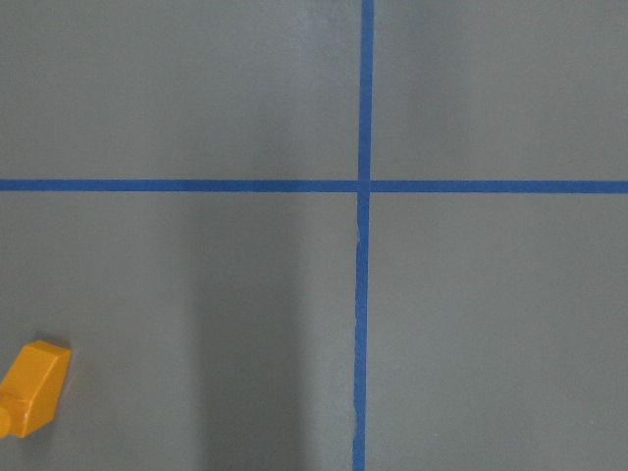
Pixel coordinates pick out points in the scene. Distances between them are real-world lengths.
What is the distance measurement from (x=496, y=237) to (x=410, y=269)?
70 millimetres

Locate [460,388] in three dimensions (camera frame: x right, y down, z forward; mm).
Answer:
(115, 121, 357)

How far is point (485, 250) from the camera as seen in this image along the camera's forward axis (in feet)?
1.163

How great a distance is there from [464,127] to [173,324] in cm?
28.3

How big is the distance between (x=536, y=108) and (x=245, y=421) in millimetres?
339

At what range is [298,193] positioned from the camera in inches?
14.40

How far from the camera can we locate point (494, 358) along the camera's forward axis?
1.165 ft

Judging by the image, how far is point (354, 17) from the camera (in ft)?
1.182

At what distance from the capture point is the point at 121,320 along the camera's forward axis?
0.379 meters

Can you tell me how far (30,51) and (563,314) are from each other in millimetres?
485

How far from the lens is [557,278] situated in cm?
35.0

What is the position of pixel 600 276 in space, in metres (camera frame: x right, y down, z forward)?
(0.219, 0.032, 0.348)

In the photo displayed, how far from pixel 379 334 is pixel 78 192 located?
276 millimetres

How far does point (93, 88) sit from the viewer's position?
1.241 feet

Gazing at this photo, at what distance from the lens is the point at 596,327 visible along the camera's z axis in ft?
1.144

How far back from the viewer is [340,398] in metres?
0.365

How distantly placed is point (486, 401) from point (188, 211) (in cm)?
28.2

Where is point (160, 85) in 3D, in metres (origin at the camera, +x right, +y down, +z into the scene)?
(-0.128, -0.122, 0.374)
